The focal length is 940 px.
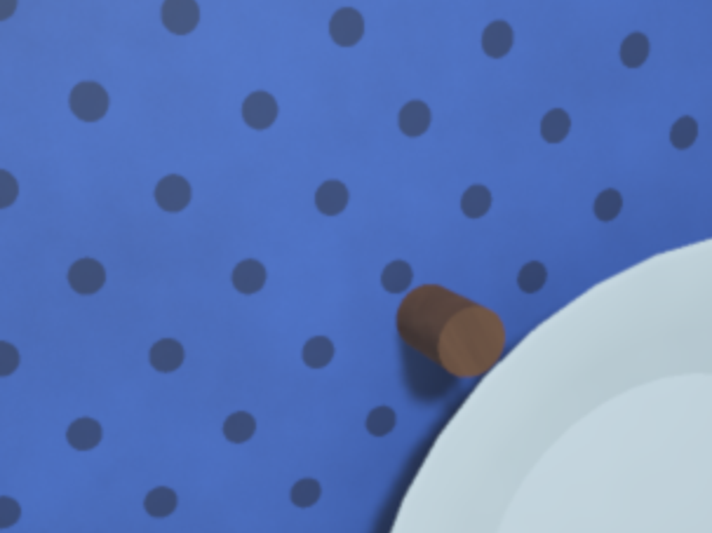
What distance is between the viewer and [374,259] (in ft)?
0.832

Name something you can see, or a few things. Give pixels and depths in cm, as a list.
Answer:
- cylinder (449,329): 23.7 cm
- plate (706,520): 31.3 cm

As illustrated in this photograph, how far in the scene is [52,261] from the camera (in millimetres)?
221

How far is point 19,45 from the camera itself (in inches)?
8.23

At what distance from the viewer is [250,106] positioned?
23.2 centimetres

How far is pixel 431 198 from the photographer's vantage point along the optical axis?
25.6 cm

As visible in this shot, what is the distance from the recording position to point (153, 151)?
22.5 centimetres
